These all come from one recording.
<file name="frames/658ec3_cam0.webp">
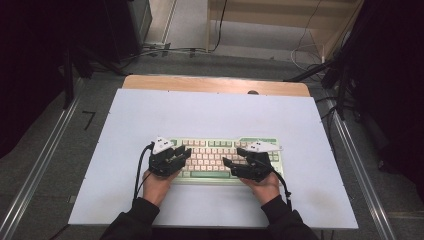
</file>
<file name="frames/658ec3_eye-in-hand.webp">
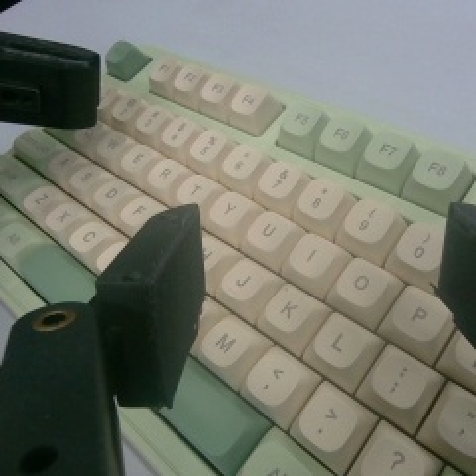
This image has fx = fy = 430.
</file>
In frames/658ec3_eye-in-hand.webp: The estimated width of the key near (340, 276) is 17 millimetres.
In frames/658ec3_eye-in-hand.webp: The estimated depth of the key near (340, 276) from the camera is 133 millimetres.
